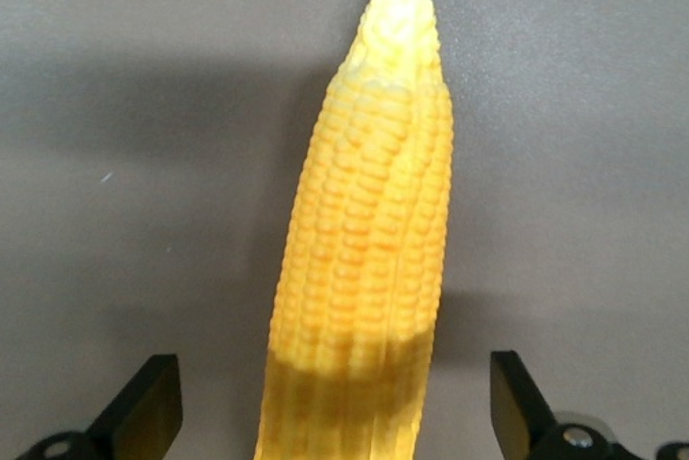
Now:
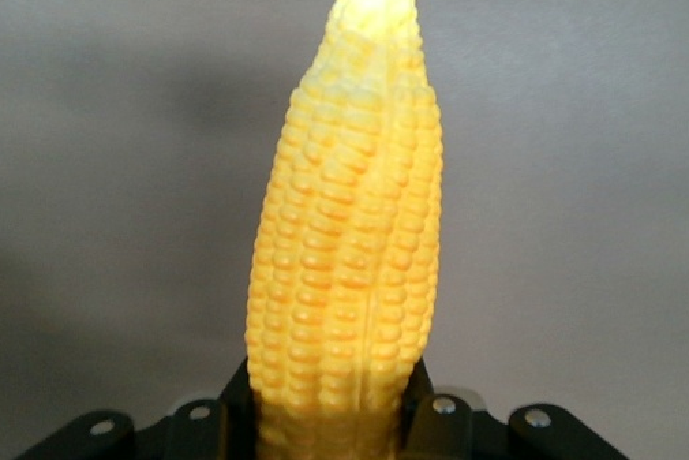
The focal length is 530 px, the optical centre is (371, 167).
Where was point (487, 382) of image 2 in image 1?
out of view
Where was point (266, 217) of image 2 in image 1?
moved
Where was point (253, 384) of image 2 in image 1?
on the gripper
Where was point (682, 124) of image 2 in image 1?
[567, 172]
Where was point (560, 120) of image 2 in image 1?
hidden
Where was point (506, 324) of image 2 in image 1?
out of view
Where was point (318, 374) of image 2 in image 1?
moved
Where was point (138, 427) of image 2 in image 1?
on the gripper
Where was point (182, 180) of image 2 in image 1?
out of view
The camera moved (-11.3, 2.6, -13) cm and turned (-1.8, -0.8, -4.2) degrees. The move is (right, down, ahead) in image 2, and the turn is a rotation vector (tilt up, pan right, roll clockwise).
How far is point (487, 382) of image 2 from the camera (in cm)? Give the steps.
Same point in image 1: out of view, so can't triangulate
Depth by eye ≈ 33.6 cm
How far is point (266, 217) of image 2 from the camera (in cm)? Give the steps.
Same point in image 1: it moved, so can't triangulate
Depth by eye ≈ 12.0 cm
